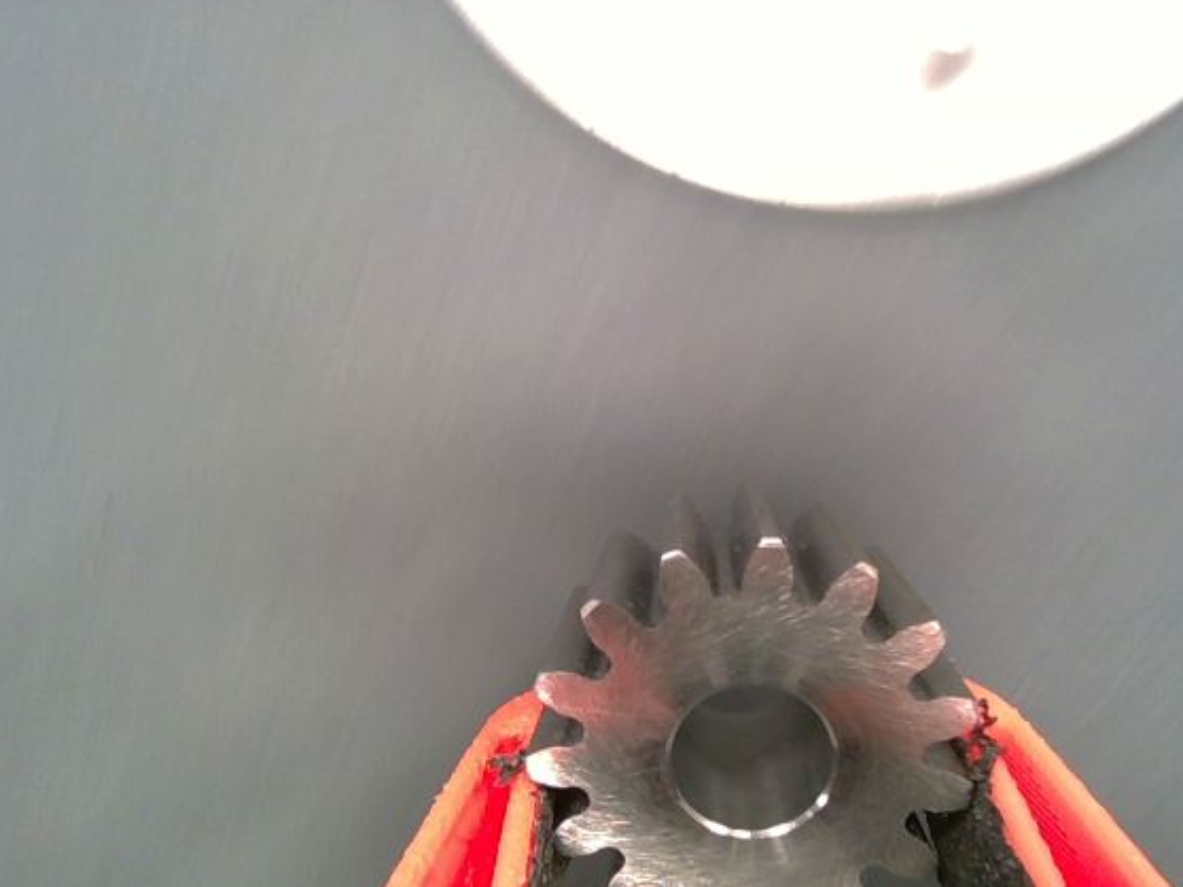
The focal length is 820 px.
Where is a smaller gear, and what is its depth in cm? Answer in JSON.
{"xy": [753, 745], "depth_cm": 8.2}
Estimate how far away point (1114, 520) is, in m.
0.122
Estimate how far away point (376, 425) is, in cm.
12.3
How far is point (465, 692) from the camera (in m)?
0.126
